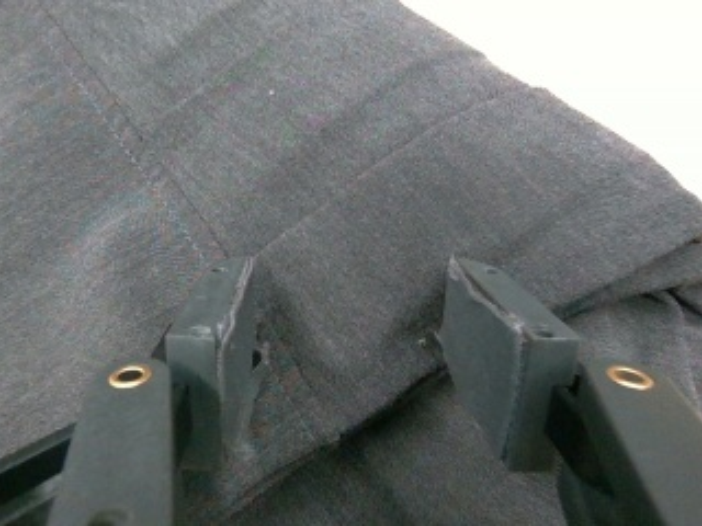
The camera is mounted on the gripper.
Tell me the distance from the camera to the cloth near <115, 165>. Use a full sentence. Relative to the camera, the cloth near <115, 165> sits at a depth of 16 centimeters.
What's the length of the vector from the spot at <119, 321> to the cloth near <115, 165>? Use a full sentence. Between the spot at <119, 321> and the cloth near <115, 165>, the distance is 6 centimeters.
How far off is the spot at <404, 250> from whoever took this picture? Use a full sentence. The spot at <404, 250> lies at roughly 12 centimeters from the camera.
I'd like the distance from the camera to the spot at <121, 42>. Use a full sentence. The spot at <121, 42> sits 18 centimeters from the camera.
Using depth, how far is the spot at <571, 275> from the spot at <593, 487>? Use a full sentence. Measured point to point, the spot at <571, 275> and the spot at <593, 487> are 5 centimeters apart.
Estimate the camera's range to the spot at <571, 275>. Use a full sentence. From where the picture was taken, the spot at <571, 275> is about 10 centimeters away.
Depth of the spot at <593, 487> from the viewer? Use a full sentence. The camera sees the spot at <593, 487> at a depth of 6 centimeters.
Kindly provide the distance between the spot at <121, 42> and the spot at <404, 250>. Use a full sentence. The Euclidean distance from the spot at <121, 42> to the spot at <404, 250> measures 15 centimeters.
